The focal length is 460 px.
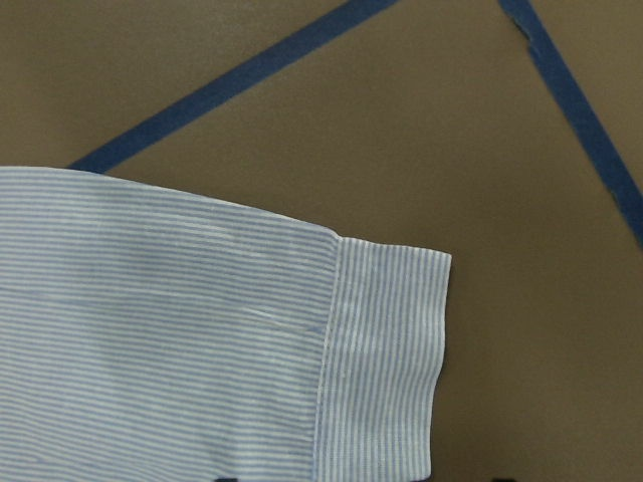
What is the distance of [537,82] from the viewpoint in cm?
17.5

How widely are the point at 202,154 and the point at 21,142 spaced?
7.7 cm

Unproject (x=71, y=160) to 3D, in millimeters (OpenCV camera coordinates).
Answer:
(-102, -32, 189)

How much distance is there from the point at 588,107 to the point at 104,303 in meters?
0.200

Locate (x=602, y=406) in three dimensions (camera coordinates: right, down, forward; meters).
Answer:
(0.104, 0.062, 0.172)

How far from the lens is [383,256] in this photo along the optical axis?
0.570 ft

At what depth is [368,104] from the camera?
0.180 meters

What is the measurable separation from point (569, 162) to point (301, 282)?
110 millimetres

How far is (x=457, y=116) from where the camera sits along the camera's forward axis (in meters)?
0.177

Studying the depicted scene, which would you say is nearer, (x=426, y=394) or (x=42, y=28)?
(x=426, y=394)

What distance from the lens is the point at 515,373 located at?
174 millimetres

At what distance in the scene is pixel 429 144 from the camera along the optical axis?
178 mm

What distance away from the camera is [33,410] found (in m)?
0.183

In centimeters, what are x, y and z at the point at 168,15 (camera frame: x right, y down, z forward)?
(-6.2, -9.0, 18.7)

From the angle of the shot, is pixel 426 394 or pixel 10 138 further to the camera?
pixel 10 138

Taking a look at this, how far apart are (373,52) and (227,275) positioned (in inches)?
4.06

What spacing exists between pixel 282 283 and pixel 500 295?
3.24 inches

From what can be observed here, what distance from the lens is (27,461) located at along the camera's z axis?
0.183 metres

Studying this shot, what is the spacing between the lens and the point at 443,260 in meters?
0.172

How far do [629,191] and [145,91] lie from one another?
19.0 centimetres
